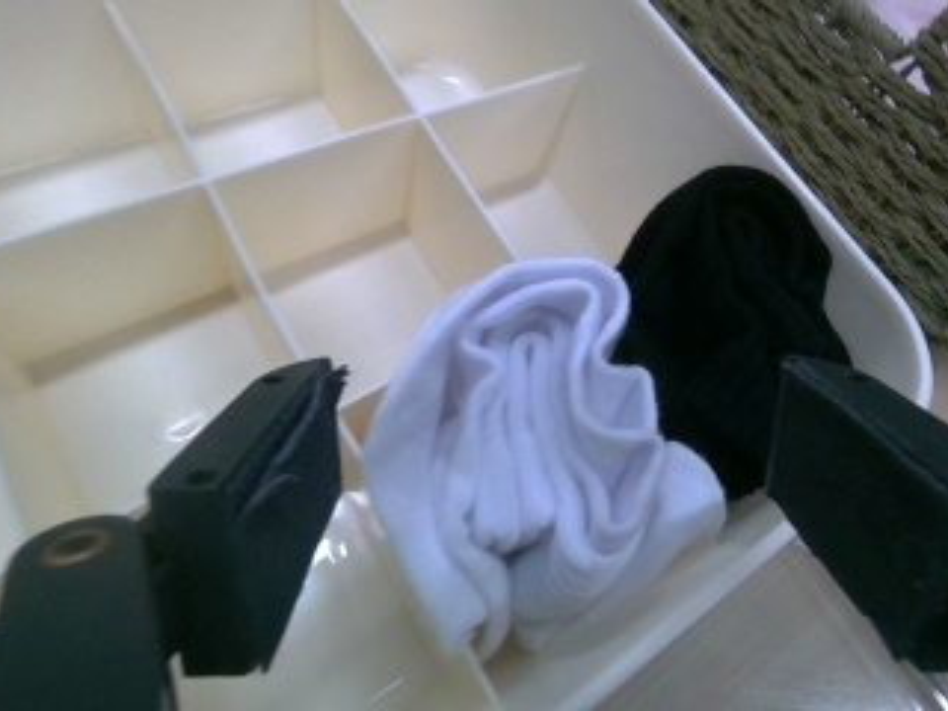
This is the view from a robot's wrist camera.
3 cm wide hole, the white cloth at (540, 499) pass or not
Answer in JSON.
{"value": false}
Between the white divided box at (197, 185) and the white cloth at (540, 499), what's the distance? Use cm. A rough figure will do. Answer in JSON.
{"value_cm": 10}
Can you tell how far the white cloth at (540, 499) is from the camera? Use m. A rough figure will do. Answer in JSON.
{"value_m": 0.12}
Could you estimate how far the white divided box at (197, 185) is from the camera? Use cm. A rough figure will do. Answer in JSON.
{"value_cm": 15}
